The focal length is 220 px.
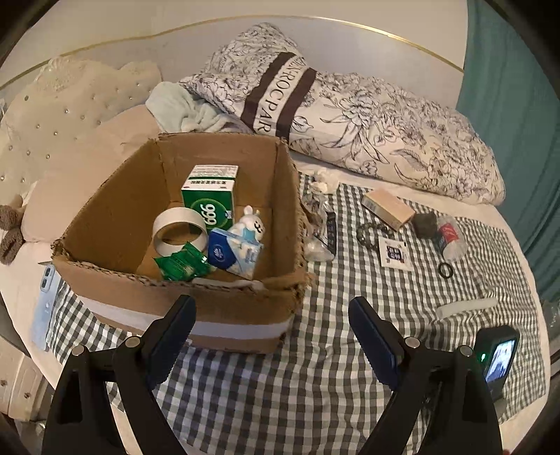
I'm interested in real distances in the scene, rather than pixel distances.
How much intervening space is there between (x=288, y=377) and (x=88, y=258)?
26.2 centimetres

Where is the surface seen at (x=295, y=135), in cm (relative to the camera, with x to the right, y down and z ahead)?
(5.7, -25.6, 48.4)

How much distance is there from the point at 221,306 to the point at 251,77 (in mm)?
588

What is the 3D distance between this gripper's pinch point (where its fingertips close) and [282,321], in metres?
0.029

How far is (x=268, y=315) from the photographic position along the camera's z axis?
0.136 meters

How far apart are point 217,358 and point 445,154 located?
77.2cm

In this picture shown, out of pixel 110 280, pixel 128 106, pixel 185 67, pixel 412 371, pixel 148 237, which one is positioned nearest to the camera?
pixel 412 371

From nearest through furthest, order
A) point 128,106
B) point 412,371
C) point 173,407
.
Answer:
point 412,371 < point 173,407 < point 128,106

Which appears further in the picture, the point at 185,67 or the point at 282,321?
the point at 185,67

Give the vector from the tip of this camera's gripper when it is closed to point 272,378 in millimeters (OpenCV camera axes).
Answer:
(1, 122, 75)

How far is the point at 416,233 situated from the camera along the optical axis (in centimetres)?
38.9

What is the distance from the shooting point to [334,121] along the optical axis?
45.4cm

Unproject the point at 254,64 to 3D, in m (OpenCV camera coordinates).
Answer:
(-0.052, -0.516, 0.476)

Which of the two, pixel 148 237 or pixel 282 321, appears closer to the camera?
pixel 282 321

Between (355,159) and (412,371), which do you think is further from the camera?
(355,159)

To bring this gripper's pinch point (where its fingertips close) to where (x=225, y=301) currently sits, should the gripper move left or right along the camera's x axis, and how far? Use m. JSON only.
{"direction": "left", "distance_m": 0.028}

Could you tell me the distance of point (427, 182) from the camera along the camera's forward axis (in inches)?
19.05

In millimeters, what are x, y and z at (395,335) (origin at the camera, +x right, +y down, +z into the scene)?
(52, 41, 74)

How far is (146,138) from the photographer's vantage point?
46.2 centimetres

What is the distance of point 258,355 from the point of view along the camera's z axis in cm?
22.5

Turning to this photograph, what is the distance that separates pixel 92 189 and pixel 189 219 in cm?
24.6

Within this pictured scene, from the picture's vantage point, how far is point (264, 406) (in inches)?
7.09

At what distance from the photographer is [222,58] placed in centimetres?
59.4

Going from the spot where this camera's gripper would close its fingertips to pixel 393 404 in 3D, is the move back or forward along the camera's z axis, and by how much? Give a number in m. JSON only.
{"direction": "back", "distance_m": 0.089}

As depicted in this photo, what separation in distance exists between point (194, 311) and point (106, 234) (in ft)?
0.647

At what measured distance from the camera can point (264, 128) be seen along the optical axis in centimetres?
49.2

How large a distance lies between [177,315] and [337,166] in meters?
0.586
